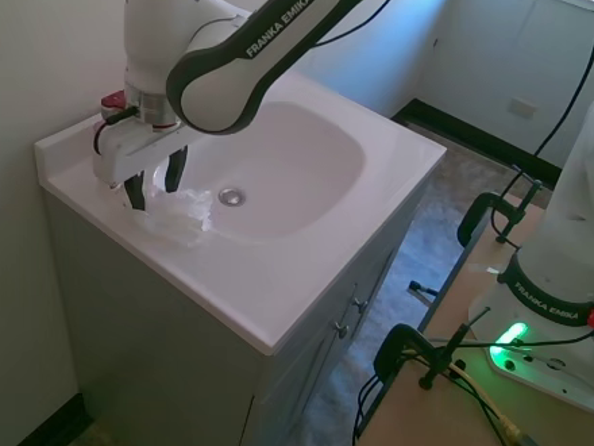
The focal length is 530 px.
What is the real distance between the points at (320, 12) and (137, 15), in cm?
21.8
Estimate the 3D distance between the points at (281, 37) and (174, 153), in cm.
32.8
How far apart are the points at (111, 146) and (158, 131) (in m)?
0.082
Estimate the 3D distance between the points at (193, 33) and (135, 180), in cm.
23.0
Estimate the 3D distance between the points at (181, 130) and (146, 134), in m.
0.072
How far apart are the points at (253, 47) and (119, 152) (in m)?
0.244
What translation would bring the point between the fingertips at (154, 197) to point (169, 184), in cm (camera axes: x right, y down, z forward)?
2.1, -2.1, 1.3
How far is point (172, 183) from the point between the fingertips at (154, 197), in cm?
3.6
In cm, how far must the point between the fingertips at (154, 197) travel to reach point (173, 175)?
4.7
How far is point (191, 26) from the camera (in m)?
0.615
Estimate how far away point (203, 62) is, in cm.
54.0
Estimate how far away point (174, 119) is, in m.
0.692
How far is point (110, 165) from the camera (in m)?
0.677
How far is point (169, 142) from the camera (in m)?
0.752
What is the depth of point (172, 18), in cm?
59.6
